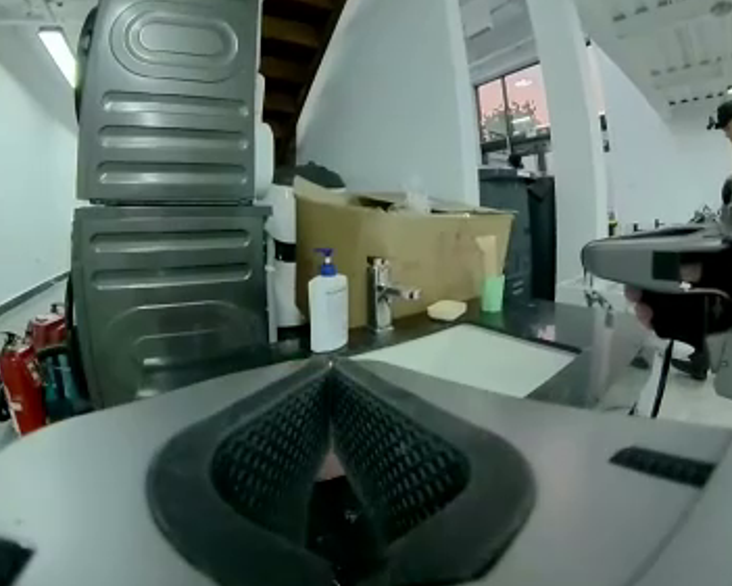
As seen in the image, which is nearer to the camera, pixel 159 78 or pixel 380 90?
pixel 159 78

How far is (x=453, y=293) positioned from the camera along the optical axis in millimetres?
920

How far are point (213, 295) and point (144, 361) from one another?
0.848 ft

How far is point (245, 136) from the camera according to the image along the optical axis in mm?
742

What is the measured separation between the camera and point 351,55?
1.64m

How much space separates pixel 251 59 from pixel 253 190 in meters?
0.40

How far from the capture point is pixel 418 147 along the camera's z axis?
4.419ft

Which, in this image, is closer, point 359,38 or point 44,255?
point 359,38

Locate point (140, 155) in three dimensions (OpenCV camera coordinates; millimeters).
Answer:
(-556, -311, 605)

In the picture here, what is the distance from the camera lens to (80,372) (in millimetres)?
683

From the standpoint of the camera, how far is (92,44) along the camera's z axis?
0.45 metres

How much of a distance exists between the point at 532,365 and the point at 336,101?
201.5 centimetres

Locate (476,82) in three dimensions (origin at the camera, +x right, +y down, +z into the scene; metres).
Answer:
(3.067, -5.246, 6.815)

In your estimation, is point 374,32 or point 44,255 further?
point 44,255

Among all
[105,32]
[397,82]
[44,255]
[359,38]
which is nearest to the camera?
[105,32]

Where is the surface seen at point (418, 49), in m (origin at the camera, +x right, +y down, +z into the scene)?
(0.283, -1.123, 1.192)

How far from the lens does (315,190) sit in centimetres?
110.7

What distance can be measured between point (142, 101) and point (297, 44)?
1492 millimetres

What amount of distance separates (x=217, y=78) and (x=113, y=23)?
333mm

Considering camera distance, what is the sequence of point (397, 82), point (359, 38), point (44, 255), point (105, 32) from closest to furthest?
point (105, 32), point (397, 82), point (359, 38), point (44, 255)

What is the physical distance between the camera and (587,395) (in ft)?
1.41

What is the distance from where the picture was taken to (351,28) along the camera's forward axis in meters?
1.58

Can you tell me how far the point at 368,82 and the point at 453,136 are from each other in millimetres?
772
